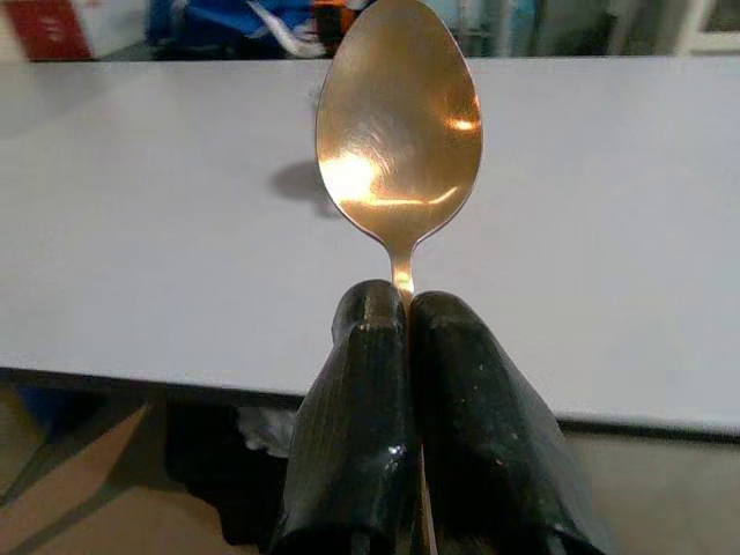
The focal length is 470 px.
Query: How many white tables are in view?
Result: There is one white table in view.
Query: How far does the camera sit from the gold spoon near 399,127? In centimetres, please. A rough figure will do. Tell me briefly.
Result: I'd say 12 cm.
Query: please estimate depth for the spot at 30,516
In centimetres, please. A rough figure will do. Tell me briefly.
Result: It's 86 cm away.
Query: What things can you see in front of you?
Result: I can see a shiny spoon, my two black gripper fingers, a white table and some blurry clutter in the background.
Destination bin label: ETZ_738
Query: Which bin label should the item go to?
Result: ETZ_738
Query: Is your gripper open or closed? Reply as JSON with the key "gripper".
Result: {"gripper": "closed"}
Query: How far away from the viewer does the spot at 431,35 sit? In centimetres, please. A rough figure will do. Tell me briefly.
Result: Close to 11 cm.
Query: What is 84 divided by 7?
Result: It's 12.
